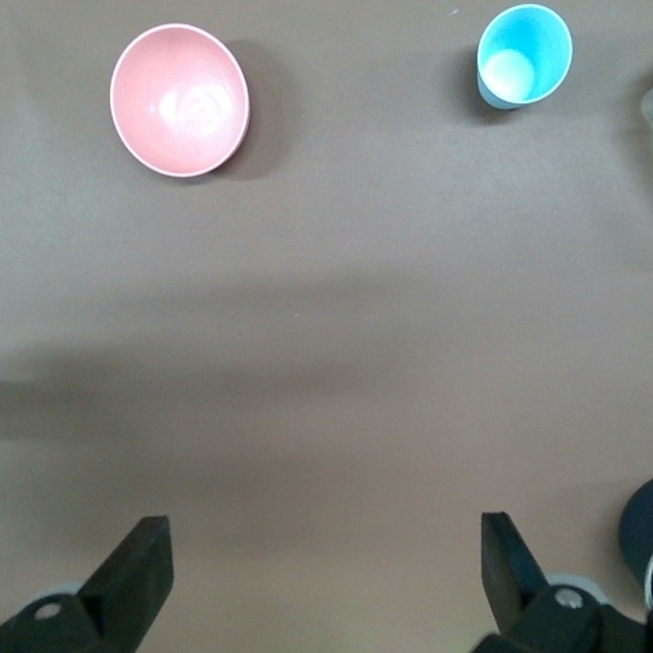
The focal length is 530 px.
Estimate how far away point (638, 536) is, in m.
0.548
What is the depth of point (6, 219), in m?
0.583
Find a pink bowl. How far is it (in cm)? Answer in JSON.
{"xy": [177, 89], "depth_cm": 52.3}
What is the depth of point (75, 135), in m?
0.557
